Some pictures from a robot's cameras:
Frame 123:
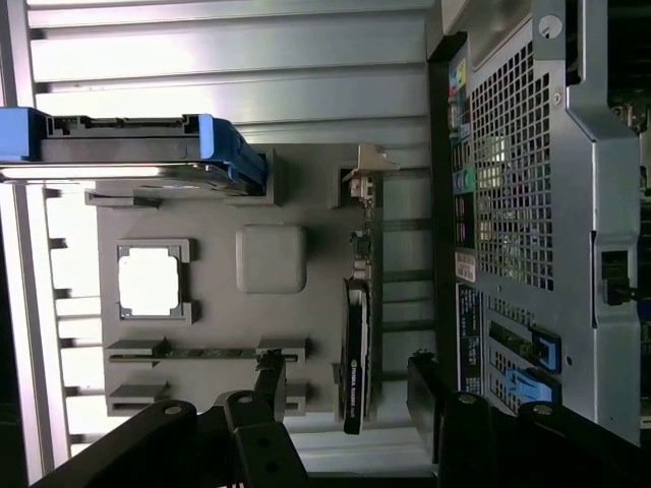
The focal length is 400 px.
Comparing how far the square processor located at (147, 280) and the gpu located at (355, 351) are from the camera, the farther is the square processor.
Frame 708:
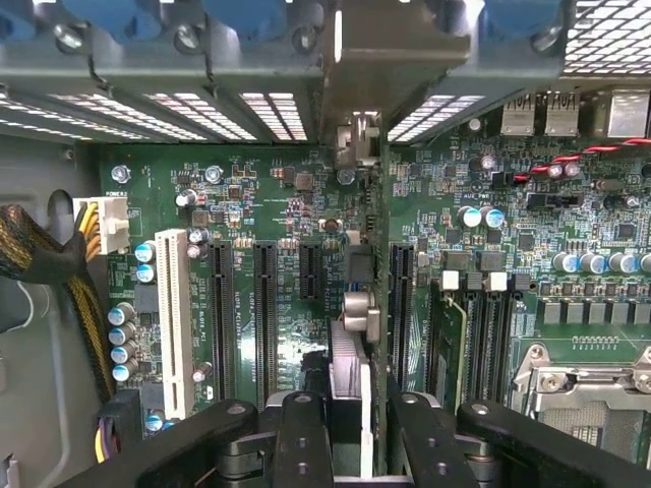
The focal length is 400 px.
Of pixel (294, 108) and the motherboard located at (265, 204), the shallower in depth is pixel (294, 108).
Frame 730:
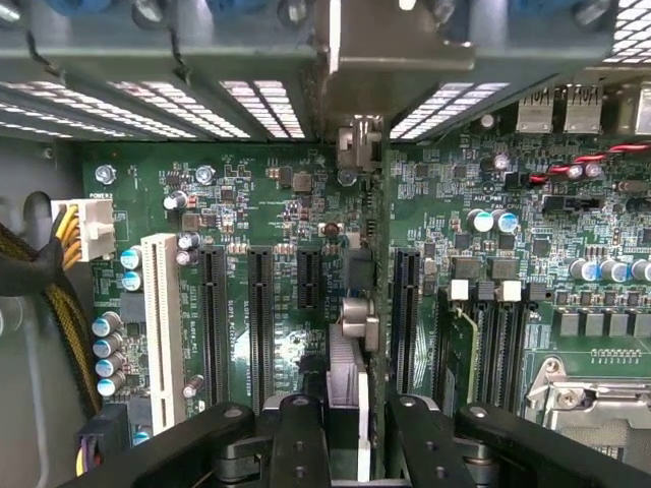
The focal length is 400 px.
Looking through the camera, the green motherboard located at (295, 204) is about 168 mm away.
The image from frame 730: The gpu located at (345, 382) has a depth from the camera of 122 mm.
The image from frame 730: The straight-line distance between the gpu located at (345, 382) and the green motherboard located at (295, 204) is 78 mm.
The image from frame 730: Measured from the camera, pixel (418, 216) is 168 mm away.
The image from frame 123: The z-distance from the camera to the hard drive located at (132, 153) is 155 mm.
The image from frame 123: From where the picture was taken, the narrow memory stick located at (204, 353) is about 298 mm away.
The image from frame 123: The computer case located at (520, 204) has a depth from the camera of 197 mm.
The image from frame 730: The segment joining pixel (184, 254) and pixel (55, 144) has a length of 67 mm.
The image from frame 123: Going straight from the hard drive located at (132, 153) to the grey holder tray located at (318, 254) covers 173 mm.
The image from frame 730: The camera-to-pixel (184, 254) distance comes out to 162 mm.
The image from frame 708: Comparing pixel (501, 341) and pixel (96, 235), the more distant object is pixel (501, 341).
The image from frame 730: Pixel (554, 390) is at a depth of 176 mm.
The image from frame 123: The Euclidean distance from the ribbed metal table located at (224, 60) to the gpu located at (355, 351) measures 235 mm.
